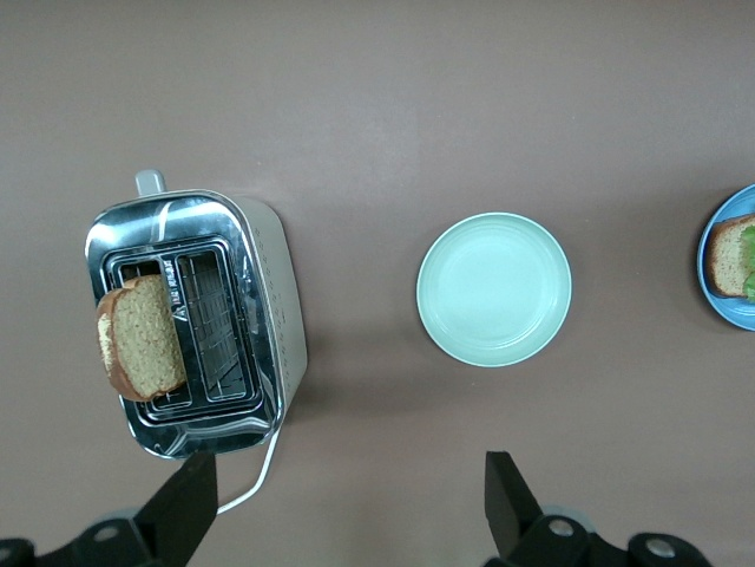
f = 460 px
Tell me whether the toaster at (202, 325) is left or right of the end effector.
(A) left (B) right
A
In the tool frame, what's the up-or-down component of the offset to the toaster at (202, 325) from the tool axis (m)?
up: 0.005 meters
Forward gap along the gripper's pointing direction between gripper tips and the toaster at (202, 325)?
(A) 0.138 meters (B) 0.962 meters (C) 0.264 meters (D) 0.504 meters
C
